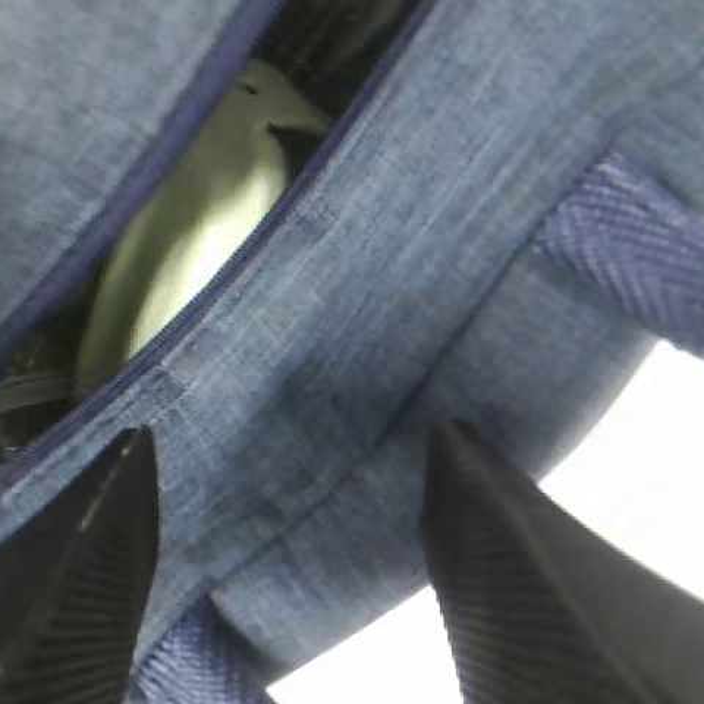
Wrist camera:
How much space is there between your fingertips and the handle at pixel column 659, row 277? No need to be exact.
7 centimetres.
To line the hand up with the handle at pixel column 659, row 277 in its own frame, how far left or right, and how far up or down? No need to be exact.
Right 6 centimetres, then up 3 centimetres.
